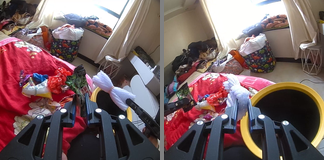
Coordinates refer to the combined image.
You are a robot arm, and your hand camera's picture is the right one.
**Question:** Any idea how far the dinosaur-print basket @ (261, 61) is from the point at (292, 47) (centimeters)?
**Answer:** A string stretched from the dinosaur-print basket @ (261, 61) to the point at (292, 47) would measure 63.2 centimetres.

**Question:** Length of the straight line joining the point at (256, 112) and the point at (216, 46) (centimeters)?
**Answer:** The point at (216, 46) lies at a distance from the point at (256, 112) of about 204.2 centimetres.

**Question:** Assess if the point at (292, 47) is at a larger distance from the camera than the point at (216, 46). Yes or no?
**Answer:** No.

**Question:** If you measured from the camera, how much farther would the point at (226, 26) be than the point at (255, 128) (centimeters)?
**Answer:** With the point at (255, 128) set to zero depth, the point at (226, 26) sits at 151.6 centimetres.

**Question:** Distance, the point at (210, 57) to the point at (255, 128) (centimeters)?
**Answer:** The vector from the point at (210, 57) to the point at (255, 128) has a length of 194.2 centimetres.

**Question:** In this picture, how far from the camera is the dinosaur-print basket @ (261, 61) (centimeters)?
**Answer:** In this image, the depth of the dinosaur-print basket @ (261, 61) is roughly 119.4 centimetres.

